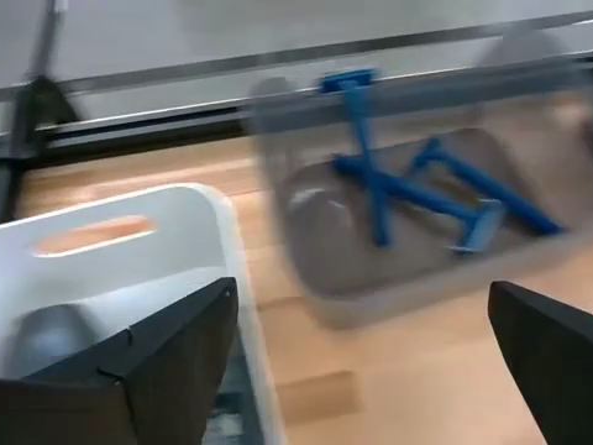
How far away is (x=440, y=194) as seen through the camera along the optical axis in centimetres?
26.9

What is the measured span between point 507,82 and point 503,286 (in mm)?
273

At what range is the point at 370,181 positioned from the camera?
249 millimetres

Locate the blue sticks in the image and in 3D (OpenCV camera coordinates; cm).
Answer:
(421, 198), at (8.2, -1.6, 25.6)

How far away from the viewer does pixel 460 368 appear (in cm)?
21.9

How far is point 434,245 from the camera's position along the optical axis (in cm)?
25.4

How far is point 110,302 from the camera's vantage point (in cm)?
25.1

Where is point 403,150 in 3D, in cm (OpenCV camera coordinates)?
(8.0, -5.4, 29.3)

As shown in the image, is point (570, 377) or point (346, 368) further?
point (346, 368)

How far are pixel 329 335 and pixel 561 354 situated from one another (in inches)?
6.58

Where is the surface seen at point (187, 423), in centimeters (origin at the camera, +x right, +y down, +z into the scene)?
(-2.1, 4.0, 8.0)

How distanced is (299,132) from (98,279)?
0.15 meters

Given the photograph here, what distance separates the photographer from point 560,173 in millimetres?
278

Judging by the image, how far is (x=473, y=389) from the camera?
0.699 ft

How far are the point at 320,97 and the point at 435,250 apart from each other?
12.1cm

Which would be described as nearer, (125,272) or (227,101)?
(125,272)

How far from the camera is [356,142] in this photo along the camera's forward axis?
0.817 feet

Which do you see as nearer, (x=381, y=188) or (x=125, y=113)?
(x=381, y=188)
